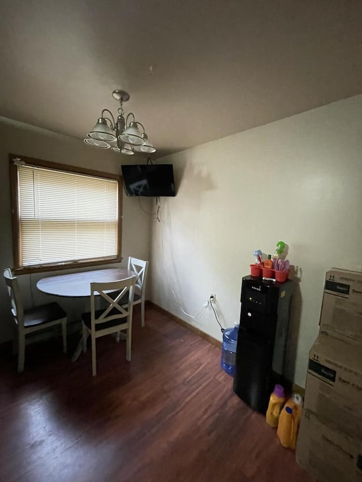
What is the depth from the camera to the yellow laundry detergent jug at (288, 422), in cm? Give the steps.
Edges: (294, 394), (285, 448)
Actual size across the view ≈ 37.6 cm
Size in pixels = √((294 - 285)² + (448 - 394)²) = 55 px
Focal length ≈ 200 px
Distance from the camera = focal length × actual size / size in pixels = 200 × 37.6 / 55 = 136.7 cm
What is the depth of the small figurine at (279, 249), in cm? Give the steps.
Edges: (282, 241), (276, 258)
Actual size across the view ≈ 16.4 cm
Size in pixels = √((282 - 276)² + (258 - 241)²) = 18 px
Distance from the camera = focal length × actual size / size in pixels = 200 × 16.4 / 18 = 182.2 cm
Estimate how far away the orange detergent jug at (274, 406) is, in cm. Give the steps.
Edges: (281, 385), (268, 425)
Actual size across the view ≈ 31.2 cm
Size in pixels = √((281 - 268)² + (425 - 385)²) = 42 px
Distance from the camera = focal length × actual size / size in pixels = 200 × 31.2 / 42 = 148.6 cm
